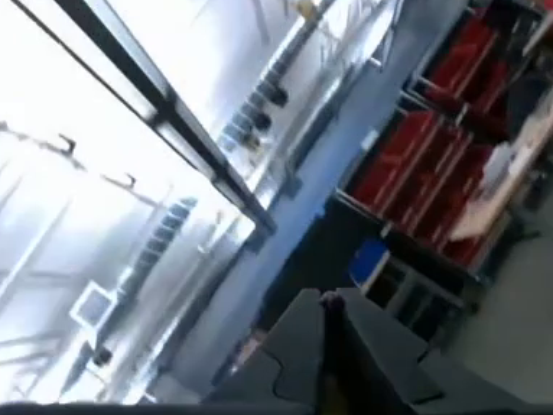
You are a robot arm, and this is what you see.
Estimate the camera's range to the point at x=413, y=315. roughly 4.179 m
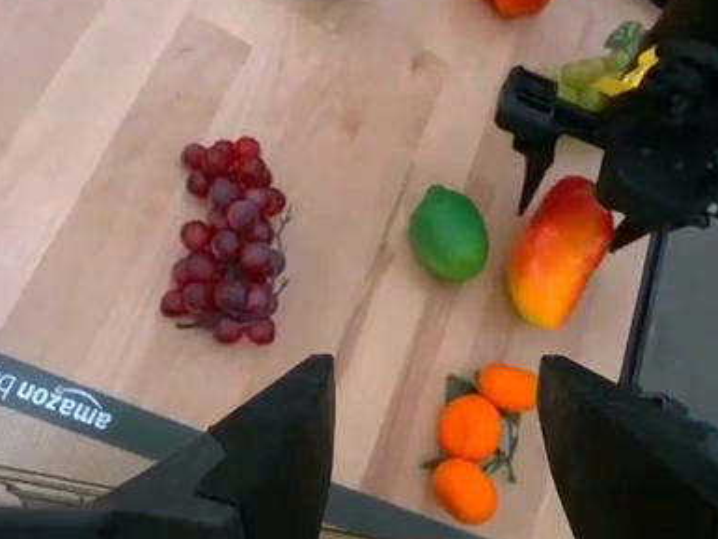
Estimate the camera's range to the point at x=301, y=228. roughly 0.416 m
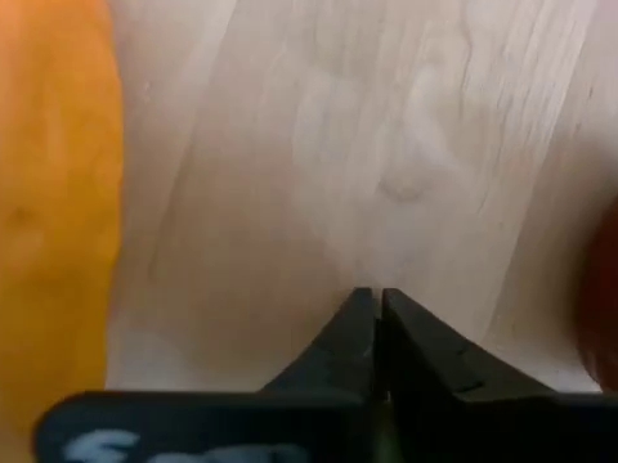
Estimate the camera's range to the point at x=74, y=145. roughly 0.081 m
